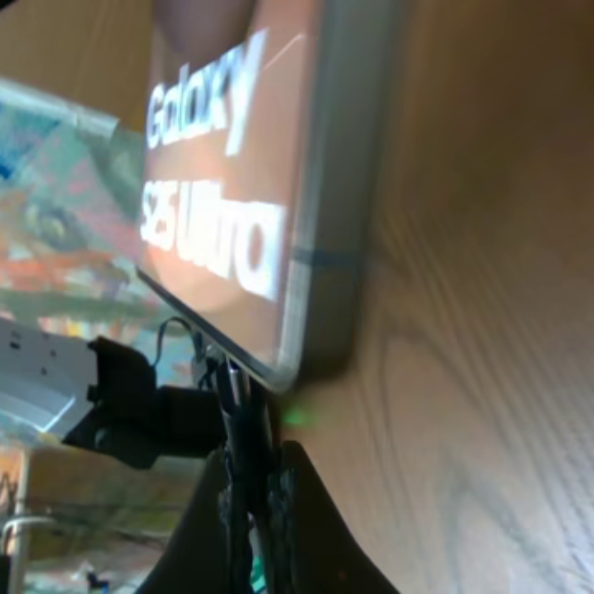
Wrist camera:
**Question:** In the image, to point at the phone @ (251, 117), up or down for the end effector?
**Answer:** up

